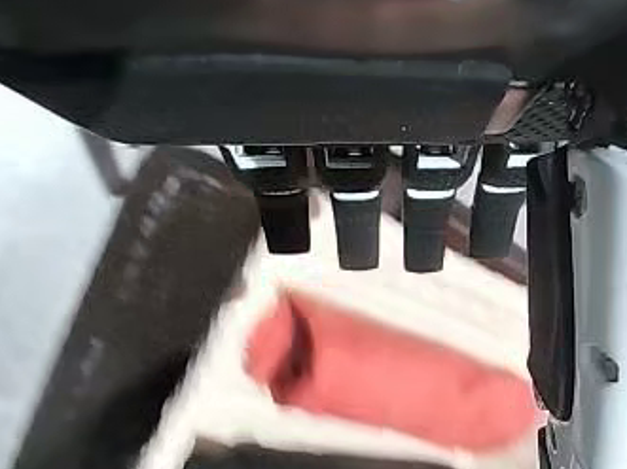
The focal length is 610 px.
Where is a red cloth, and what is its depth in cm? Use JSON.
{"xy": [326, 360], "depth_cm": 33.9}
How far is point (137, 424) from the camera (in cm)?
64.5
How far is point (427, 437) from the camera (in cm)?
41.1
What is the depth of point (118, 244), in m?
0.590
